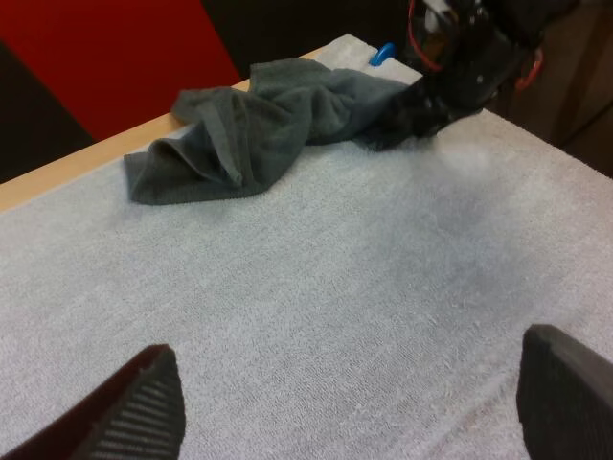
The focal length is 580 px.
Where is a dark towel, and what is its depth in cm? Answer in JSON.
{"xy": [247, 136], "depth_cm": 58.0}
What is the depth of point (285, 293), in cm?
47.3
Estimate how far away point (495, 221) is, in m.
0.538
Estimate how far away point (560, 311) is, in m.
0.469
